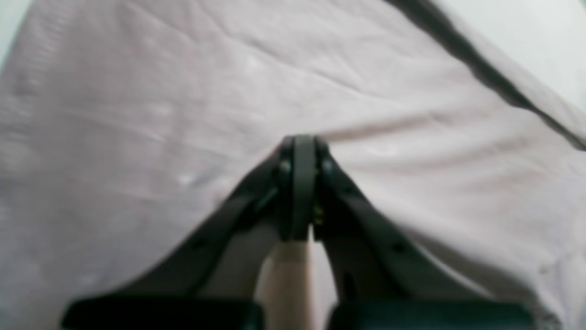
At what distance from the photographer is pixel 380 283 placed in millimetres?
60

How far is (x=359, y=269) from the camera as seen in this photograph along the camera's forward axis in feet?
0.23

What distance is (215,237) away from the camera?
6.7 cm

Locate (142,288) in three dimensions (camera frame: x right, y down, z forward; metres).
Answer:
(-0.032, 0.025, 0.050)

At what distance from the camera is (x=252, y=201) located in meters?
0.08

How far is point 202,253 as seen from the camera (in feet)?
0.20

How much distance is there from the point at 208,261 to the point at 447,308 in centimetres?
4.9

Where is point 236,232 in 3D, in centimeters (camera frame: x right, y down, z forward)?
(-1.7, 1.8, 7.0)

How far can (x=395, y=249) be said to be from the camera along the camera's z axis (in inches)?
2.51

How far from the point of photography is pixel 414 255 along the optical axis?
2.45 inches

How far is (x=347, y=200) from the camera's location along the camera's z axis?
82 millimetres

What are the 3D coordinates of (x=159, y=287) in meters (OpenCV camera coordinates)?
(-0.029, 0.025, 0.051)

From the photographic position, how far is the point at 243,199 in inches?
3.25
